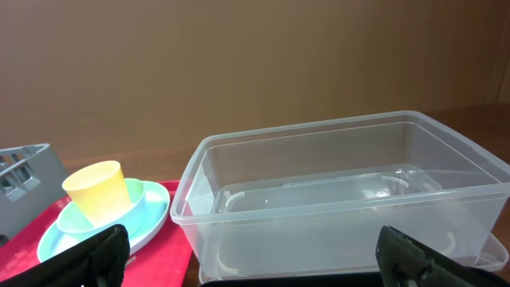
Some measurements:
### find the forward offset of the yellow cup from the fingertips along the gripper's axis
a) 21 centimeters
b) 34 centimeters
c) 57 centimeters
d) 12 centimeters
a

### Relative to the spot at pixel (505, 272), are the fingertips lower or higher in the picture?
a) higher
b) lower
a

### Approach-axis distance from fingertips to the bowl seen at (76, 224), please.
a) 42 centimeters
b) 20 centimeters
b

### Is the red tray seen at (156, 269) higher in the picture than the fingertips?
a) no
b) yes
a

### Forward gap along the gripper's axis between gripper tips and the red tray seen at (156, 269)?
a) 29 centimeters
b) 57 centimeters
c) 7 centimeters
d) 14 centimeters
d

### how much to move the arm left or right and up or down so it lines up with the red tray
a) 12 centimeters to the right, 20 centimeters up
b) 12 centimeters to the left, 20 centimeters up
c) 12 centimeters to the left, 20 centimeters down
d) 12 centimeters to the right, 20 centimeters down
c

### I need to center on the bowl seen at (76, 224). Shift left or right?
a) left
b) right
a

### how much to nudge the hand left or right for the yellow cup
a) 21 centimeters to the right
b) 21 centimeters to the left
b

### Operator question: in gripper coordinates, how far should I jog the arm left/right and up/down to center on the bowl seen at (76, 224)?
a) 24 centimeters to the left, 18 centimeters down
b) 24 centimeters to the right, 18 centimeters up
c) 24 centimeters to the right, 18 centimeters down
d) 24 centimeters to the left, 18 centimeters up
a

